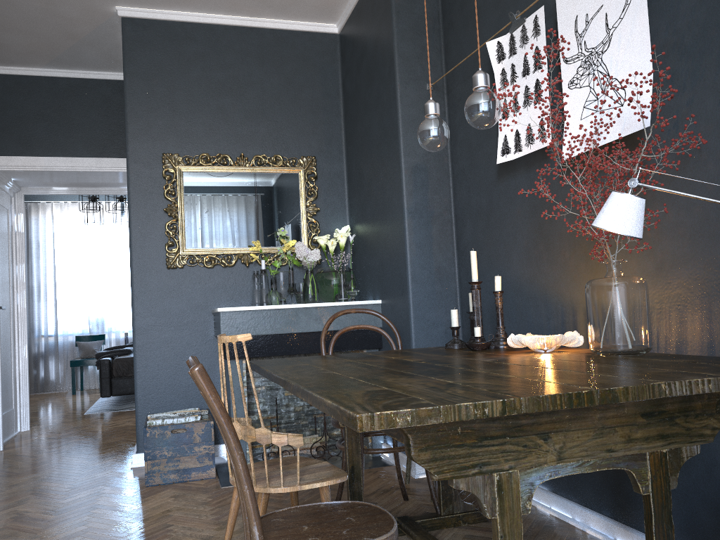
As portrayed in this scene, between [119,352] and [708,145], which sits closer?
[708,145]

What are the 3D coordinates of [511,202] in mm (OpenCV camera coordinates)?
(713, -363, 2932)

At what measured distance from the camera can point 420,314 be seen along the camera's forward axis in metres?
3.43

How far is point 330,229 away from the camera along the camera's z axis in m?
4.45

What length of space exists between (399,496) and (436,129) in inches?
71.6

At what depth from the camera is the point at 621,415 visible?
141 centimetres

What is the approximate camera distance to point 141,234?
13.4ft

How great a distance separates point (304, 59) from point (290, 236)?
4.24 feet

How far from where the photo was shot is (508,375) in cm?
151

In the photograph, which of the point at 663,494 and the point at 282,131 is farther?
the point at 282,131

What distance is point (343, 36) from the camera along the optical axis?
14.7ft

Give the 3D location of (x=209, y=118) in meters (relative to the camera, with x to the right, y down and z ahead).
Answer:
(-1.03, -1.10, 4.26)

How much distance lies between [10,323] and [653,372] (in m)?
5.55

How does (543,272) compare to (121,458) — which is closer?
(543,272)

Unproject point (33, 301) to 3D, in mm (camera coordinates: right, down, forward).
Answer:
(-4740, 320, 9048)

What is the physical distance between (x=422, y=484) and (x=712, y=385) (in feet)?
7.02

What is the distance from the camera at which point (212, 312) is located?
160 inches

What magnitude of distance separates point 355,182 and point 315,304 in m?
1.03

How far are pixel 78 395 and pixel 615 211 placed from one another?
8.42 m

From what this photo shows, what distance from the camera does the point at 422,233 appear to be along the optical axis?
346cm

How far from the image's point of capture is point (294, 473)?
2075mm

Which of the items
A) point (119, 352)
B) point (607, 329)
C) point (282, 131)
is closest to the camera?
point (607, 329)

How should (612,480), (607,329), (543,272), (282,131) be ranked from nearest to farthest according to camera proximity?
(607,329)
(612,480)
(543,272)
(282,131)
